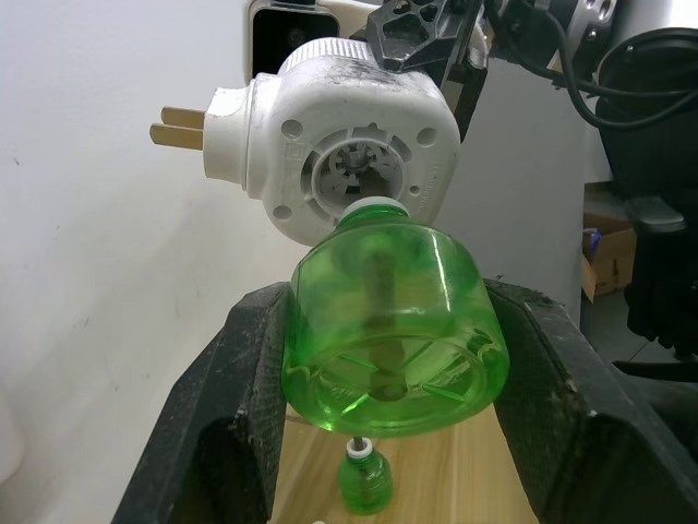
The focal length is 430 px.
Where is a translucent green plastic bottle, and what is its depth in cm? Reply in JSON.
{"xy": [396, 352], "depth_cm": 7.5}
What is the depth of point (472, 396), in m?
0.081
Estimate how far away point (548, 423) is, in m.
0.064
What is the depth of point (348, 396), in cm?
8.3
